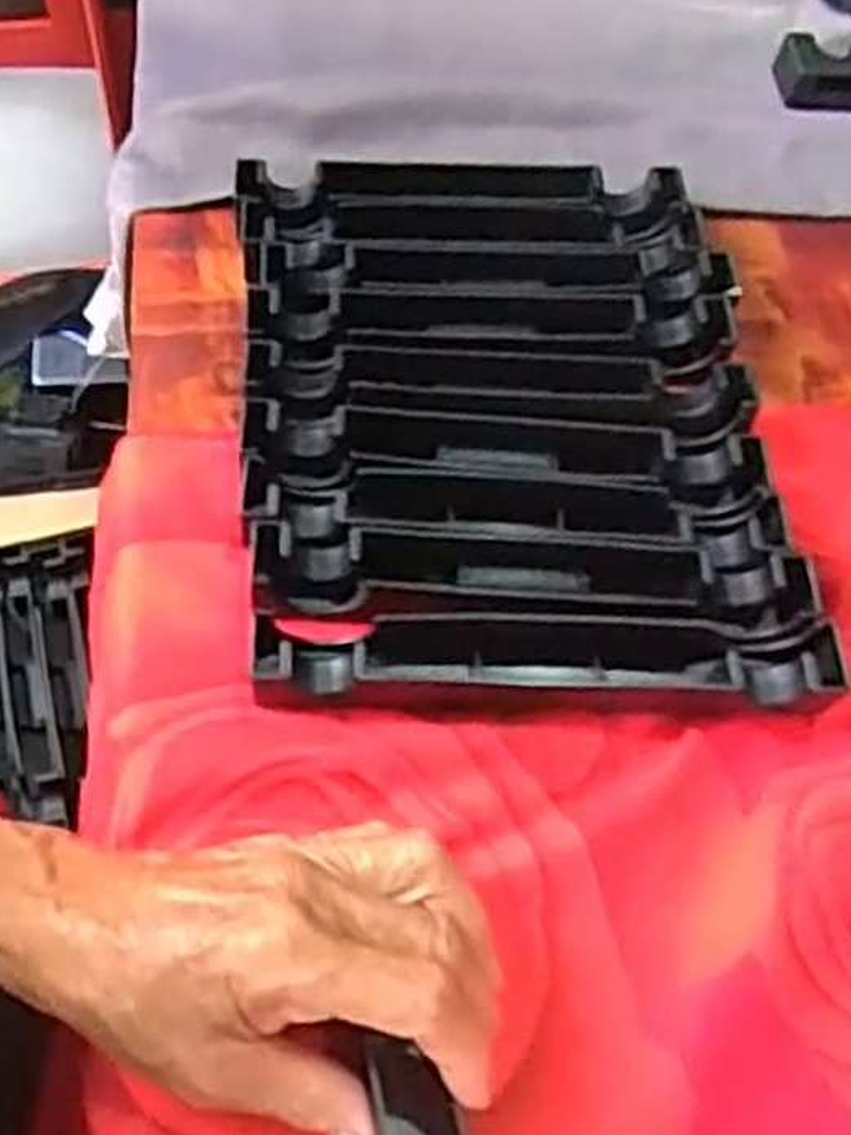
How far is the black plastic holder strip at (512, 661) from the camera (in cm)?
40.7
